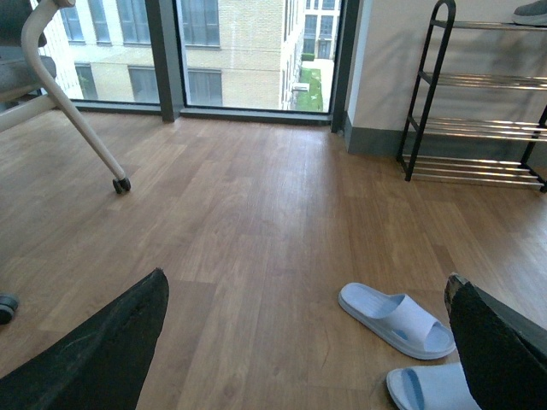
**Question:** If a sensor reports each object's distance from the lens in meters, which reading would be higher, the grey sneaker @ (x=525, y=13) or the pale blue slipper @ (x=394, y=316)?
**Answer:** The grey sneaker

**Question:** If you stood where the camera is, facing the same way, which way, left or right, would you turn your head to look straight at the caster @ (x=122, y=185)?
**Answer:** Left

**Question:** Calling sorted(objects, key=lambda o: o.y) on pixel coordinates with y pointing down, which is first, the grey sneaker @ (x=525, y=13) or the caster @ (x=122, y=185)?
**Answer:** The grey sneaker

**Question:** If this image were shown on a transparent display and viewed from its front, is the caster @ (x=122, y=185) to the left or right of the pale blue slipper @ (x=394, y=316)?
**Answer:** Left

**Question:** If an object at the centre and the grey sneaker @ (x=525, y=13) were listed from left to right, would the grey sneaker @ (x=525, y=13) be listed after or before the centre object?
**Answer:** After

